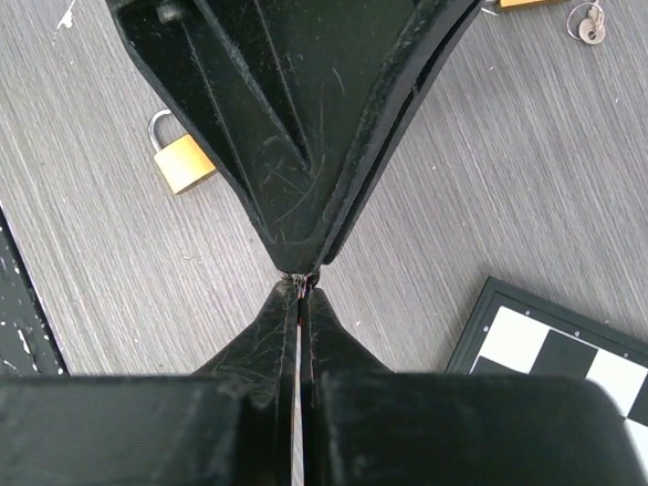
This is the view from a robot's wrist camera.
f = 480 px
Going 30cm along the direction the fingers point: short of the brass padlock at (185, 166) still? (Y/N) Answer: N
To grab the brass padlock at (185, 166), do I steer left or right? Tell me briefly. Answer: The brass padlock at (185, 166) is positioned to the gripper's left.
